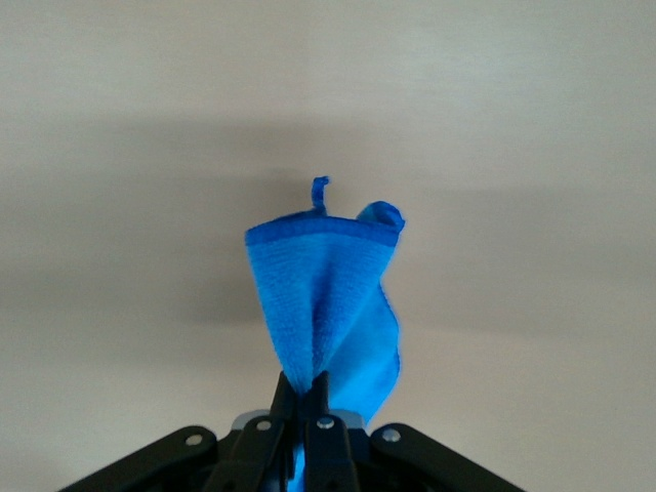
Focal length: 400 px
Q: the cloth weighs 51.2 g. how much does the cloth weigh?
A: the cloth weighs 51.2 g.
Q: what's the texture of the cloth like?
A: it looks soft and fuzzy, like terry cloth.
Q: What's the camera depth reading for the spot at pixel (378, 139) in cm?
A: 35.6 centimeters
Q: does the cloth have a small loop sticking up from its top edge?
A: yes, there's a little loop sticking up from the top edge.
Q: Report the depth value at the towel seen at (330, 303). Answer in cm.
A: 17.2 centimeters
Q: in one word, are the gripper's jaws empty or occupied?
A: occupied
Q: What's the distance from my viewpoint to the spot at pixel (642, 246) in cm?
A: 36.6 centimeters
